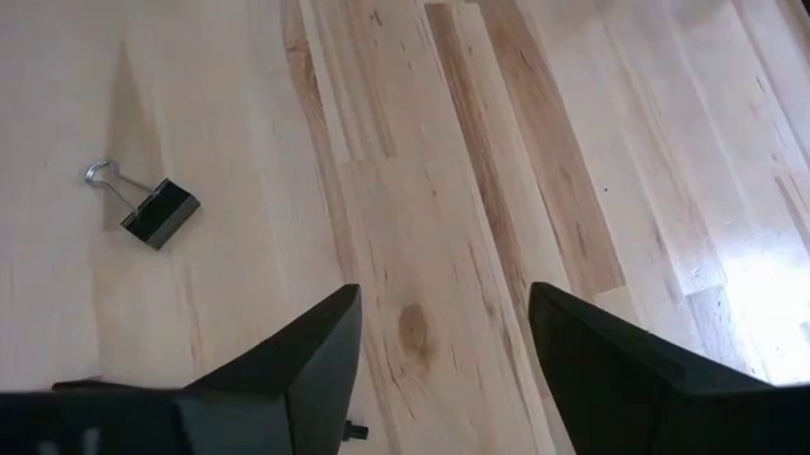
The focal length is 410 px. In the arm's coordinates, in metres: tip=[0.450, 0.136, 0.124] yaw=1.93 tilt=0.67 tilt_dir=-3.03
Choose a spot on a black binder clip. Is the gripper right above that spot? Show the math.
Black binder clip: pixel (160, 211)
Spot straight below the gripper: (386, 322)
Error right in the picture ≈ -0.119 m
Error up in the picture ≈ 0.052 m
Picture right, in the arm's axes = (cos(yaw), sin(yaw)) = (cos(1.93), sin(1.93)) = (-0.352, 0.936)
Picture up, in the arm's axes = (-sin(yaw), cos(yaw)) = (-0.936, -0.352)
Move = error right × picture right + error up × picture up = -0.119 × (-0.352, 0.936) + 0.052 × (-0.936, -0.352) = (-0.007, -0.130) m
Goal = tip + move = (0.450, 0.136) + (-0.007, -0.130) = (0.443, 0.006) m
Length of the move = √((-0.007)² + (-0.130)²) = 0.130 m
Lined up (within 0.02 m)? 0.130 ≥ 0.02, so no
